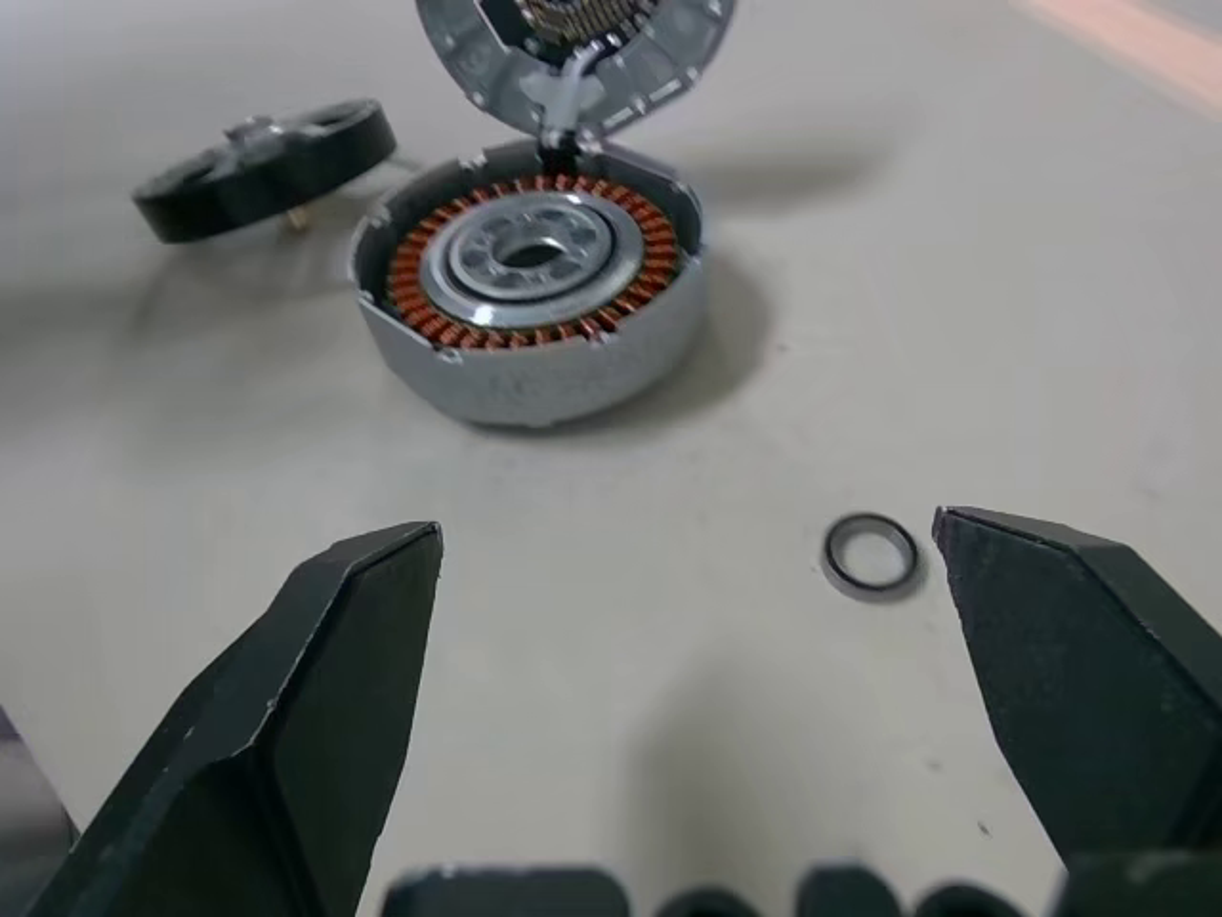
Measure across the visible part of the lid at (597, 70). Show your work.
Real size ≈ 7.4 cm
Endpoints: (447, 70), (703, 70)
Size in pixels = 703 - 447 = 256 px
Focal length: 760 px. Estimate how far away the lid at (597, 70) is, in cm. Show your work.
Distance = focal length * real size / size in pixels = 760 * 7.4 / 256 = 22.0 cm
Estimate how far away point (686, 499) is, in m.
0.175
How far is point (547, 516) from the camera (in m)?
0.175
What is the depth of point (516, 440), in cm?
19.2
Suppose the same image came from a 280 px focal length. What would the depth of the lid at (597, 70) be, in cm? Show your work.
Distance = focal length * real size / size in pixels = 280 * 7.4 / 256 = 8.1 cm
